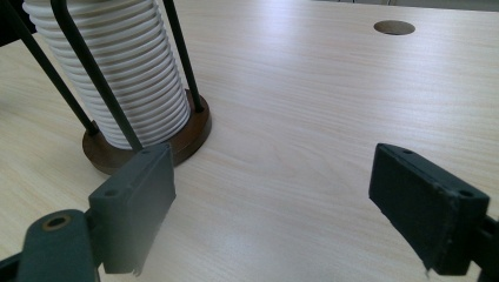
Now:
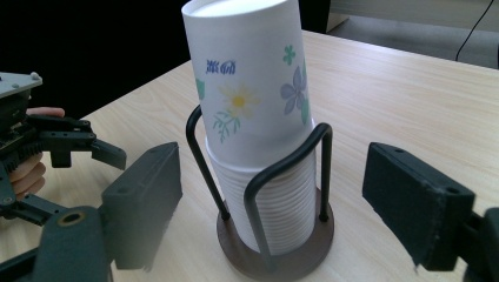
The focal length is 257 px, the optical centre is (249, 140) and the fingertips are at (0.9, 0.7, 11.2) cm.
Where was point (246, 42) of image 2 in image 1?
out of view
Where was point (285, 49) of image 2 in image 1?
out of view
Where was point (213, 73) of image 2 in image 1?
out of view
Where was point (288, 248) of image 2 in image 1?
[161, 138]
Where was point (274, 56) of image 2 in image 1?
out of view
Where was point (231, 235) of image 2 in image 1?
[99, 144]
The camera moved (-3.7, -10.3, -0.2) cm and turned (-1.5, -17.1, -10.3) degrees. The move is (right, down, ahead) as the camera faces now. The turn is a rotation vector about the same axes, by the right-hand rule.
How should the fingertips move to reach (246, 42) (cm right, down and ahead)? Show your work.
Same point in image 1: out of view, so can't triangulate
Estimated depth ~ 10.4 cm
Right of the camera = (x - centre x) * depth / focal length = (246 - 249) * 10.4 / 257 = -0.1 cm
Down from the camera = (y - centre y) * depth / focal length = (42 - 140) * 10.4 / 257 = -4.0 cm
From the fingertips = (right, down, depth) - fingertips = (-0.1, -4.0, 10.4) - (0.9, 0.7, 11.2) = (-1.0, -4.7, -0.8) cm
Between the fingers? no
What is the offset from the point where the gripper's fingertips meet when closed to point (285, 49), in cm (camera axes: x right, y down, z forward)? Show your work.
Same point in image 1: out of view, so can't triangulate
Estimated depth ~ 11.2 cm
Right of the camera = (x - centre x) * depth / focal length = (285 - 249) * 11.2 / 257 = 1.6 cm
Down from the camera = (y - centre y) * depth / focal length = (49 - 140) * 11.2 / 257 = -4.0 cm
From the fingertips = (right, down, depth) - fingertips = (1.6, -4.0, 11.2) - (0.9, 0.7, 11.2) = (0.7, -4.7, 0.0) cm
Between the fingers? no
